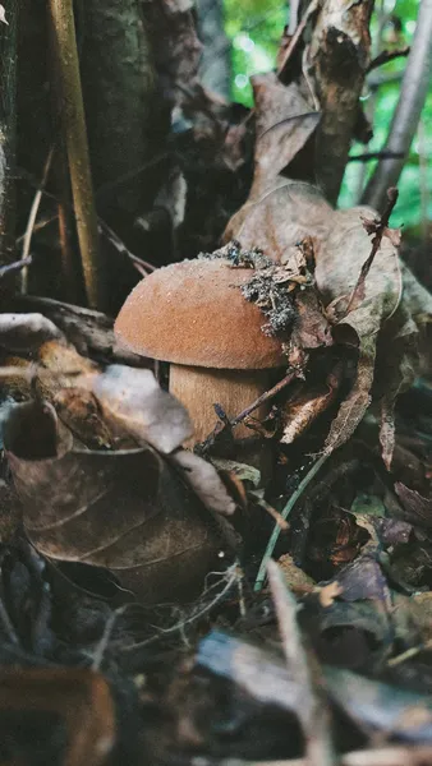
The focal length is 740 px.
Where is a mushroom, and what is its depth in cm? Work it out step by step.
Position in the image: (202, 337)
Endpoints: (157, 270), (251, 434)
Size in the image = √((251 − 157)² + (434 − 270)²) = 189 px
True size ≈ 7.7 cm
Depth = focal length × true size ÷ size in the image = 740 × 7.7 ÷ 189 = 30.1 cm
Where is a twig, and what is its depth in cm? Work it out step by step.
Position in the image: (33, 221)
Endpoints: (21, 291), (53, 146)
Size in the image = √((53 − 21)² + (291 − 146)²) = 148 px
True size ≈ 7.2 cm
Depth = focal length × true size ÷ size in the image = 740 × 7.2 ÷ 148 = 36.0 cm
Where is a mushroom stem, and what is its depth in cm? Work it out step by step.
Position in the image: (219, 393)
Endpoints: (170, 391), (267, 405)
Size in the image = √((267 − 170)² + (405 − 391)²) = 98 px
True size ≈ 4.2 cm
Depth = focal length × true size ÷ size in the image = 740 × 4.2 ÷ 98 = 31.7 cm
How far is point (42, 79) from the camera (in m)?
0.342
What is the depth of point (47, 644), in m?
0.226
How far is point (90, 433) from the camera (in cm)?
26.0
